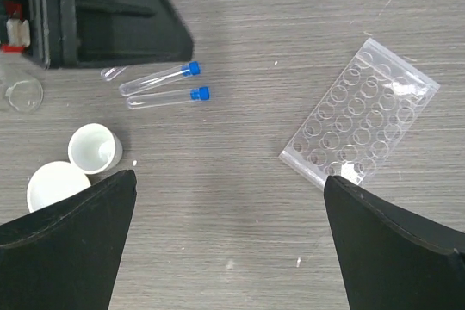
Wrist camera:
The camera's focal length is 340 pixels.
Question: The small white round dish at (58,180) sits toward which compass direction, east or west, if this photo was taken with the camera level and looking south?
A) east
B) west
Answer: A) east

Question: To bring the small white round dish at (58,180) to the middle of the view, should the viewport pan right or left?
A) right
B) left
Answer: B) left

